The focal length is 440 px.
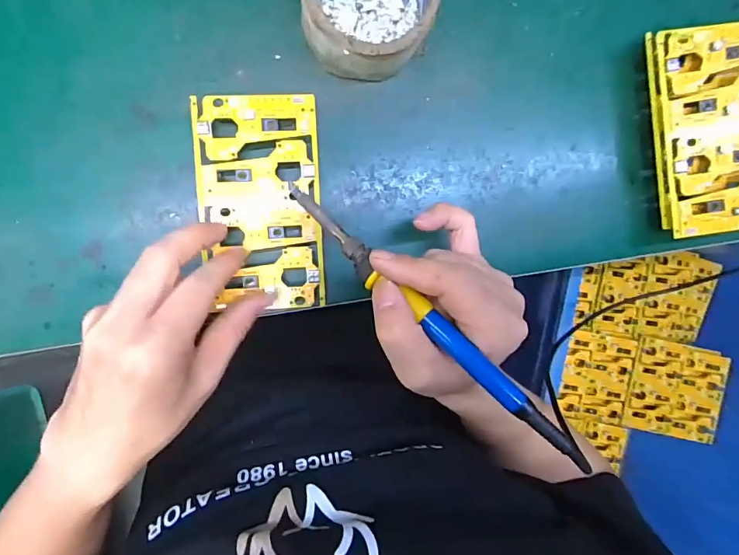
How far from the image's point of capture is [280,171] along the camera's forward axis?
0.292 meters

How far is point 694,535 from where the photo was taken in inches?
30.95

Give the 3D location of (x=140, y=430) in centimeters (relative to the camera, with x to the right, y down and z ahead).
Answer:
(-12.0, 8.0, 22.6)

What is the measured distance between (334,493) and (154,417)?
12.8cm

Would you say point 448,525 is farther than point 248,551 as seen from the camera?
Yes

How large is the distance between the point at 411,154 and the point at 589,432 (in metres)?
0.582

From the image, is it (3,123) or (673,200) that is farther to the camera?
(673,200)

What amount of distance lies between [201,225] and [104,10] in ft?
0.544

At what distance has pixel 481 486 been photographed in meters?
0.315

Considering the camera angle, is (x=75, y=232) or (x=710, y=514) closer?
(x=75, y=232)

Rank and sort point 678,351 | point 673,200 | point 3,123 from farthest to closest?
1. point 678,351
2. point 673,200
3. point 3,123

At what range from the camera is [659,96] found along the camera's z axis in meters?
0.322

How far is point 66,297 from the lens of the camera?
29.3 centimetres

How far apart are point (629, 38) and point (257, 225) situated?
0.311 m

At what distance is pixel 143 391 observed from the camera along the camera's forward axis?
0.210 meters

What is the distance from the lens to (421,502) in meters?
0.304

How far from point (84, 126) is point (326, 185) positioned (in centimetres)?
16.7

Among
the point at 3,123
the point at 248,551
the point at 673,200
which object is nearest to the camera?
the point at 248,551

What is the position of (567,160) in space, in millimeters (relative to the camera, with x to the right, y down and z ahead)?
(149, -88, 339)

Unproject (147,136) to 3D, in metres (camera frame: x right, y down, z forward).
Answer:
(-0.152, -0.096, 0.294)

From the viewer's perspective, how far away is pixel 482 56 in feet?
1.056

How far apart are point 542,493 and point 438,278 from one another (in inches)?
7.50

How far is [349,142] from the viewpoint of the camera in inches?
12.35
